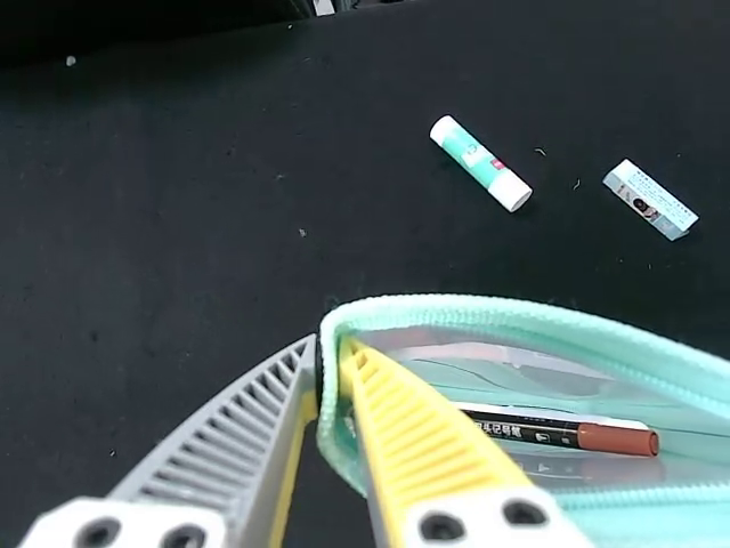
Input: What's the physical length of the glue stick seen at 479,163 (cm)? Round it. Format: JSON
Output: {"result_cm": 7}
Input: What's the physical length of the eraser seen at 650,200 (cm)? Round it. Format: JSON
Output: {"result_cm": 5}
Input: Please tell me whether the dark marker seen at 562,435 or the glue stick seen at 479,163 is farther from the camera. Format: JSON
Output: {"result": "glue stick"}
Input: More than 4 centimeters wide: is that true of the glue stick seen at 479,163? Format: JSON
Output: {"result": false}
